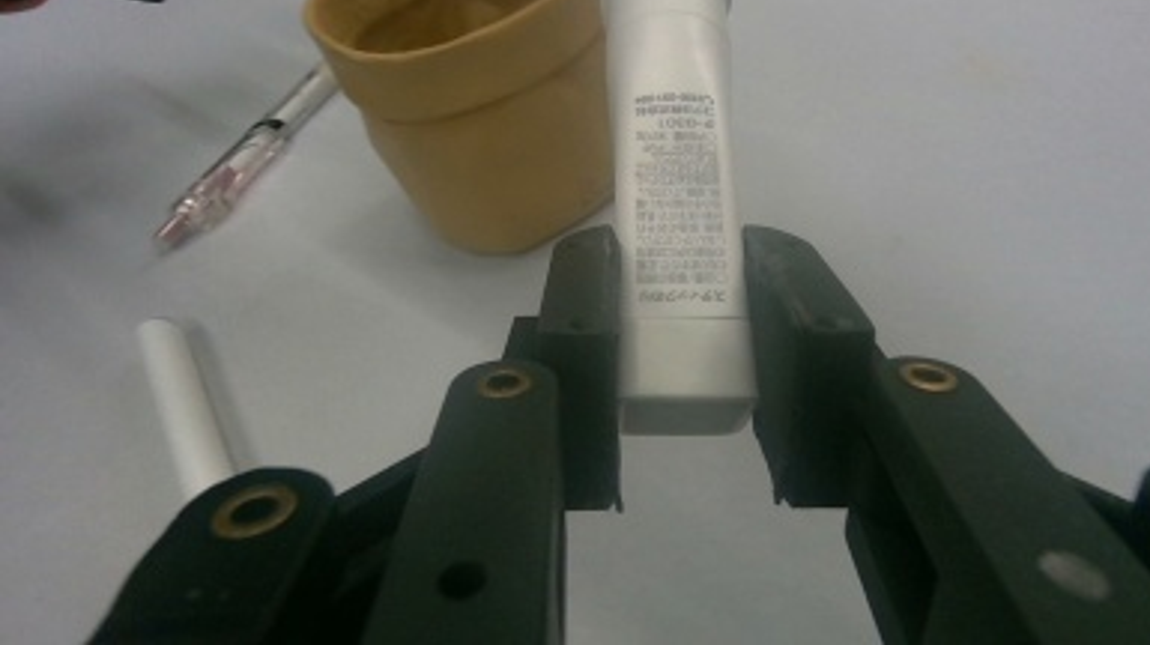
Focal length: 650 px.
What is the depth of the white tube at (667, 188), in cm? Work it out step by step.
Real size: about 1.6 cm
Edge pixels: (618, 190), (734, 186)
Size in the image = sqrt((734 - 618)^2 + (190 - 186)^2) = 116 px
Depth = focal length * real size / size in the image = 650 * 1.6 / 116 = 9.0 cm
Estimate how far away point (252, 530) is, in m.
0.05
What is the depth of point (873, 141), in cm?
22.6
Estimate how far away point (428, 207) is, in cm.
19.5
